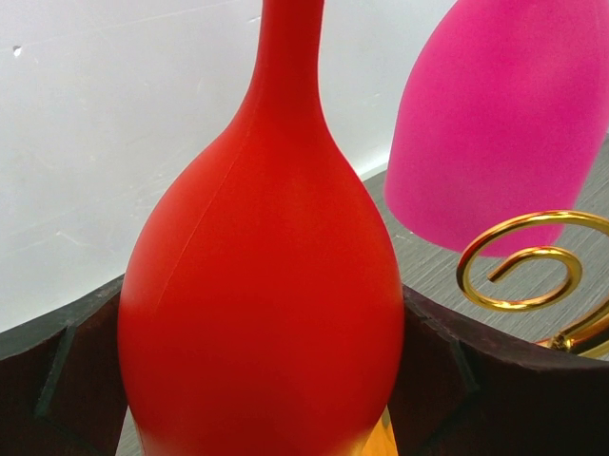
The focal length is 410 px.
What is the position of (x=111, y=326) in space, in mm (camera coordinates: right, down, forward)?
(-52, 27, 106)

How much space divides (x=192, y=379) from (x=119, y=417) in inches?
1.98

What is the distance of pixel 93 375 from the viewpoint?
0.312 feet

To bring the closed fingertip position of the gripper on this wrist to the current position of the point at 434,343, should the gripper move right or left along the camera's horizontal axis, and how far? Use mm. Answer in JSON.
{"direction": "right", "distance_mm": 46}

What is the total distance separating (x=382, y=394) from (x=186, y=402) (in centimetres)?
4.5

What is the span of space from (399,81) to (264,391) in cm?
52.9

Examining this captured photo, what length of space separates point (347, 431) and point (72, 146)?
1.034 feet

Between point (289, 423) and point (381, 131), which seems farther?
point (381, 131)

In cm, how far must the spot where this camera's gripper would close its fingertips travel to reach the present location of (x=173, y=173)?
27.1

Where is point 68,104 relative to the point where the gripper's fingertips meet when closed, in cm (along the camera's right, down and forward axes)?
(-16.3, -11.3, 14.7)

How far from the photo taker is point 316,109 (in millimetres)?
86

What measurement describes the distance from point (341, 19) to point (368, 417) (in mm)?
427

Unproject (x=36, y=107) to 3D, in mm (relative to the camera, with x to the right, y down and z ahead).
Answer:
(-196, -88, 282)

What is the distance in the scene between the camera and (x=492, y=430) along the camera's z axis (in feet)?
0.24

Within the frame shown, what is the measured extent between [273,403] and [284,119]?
0.06 metres

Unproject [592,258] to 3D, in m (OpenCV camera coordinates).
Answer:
(0.289, 0.031, 0.441)

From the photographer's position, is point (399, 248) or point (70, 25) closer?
point (70, 25)

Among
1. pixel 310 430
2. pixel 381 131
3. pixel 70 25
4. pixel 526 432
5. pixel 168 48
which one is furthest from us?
pixel 381 131

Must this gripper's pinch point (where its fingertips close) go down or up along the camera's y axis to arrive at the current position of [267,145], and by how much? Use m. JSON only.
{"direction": "up", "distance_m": 0.035}

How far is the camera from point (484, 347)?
0.08m

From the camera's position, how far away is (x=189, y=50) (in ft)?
1.11

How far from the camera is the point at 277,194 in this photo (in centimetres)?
8.2

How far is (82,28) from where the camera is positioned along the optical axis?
279 mm

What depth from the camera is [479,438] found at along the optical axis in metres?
0.08

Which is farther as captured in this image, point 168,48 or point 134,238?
point 134,238

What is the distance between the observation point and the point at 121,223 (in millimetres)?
374

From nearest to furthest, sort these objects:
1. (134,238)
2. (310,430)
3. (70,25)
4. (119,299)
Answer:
(310,430), (119,299), (70,25), (134,238)
